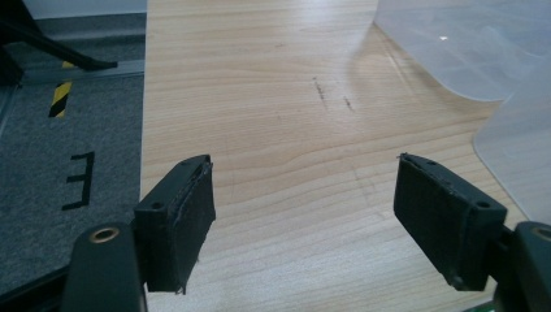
Of point [391, 242] and point [422, 130], the more remote from the camera is point [422, 130].
The distance of point [443, 293] from point [220, 52] is about 26.5 centimeters.
Measured from the camera, point [243, 243] is 17.1 centimeters away.
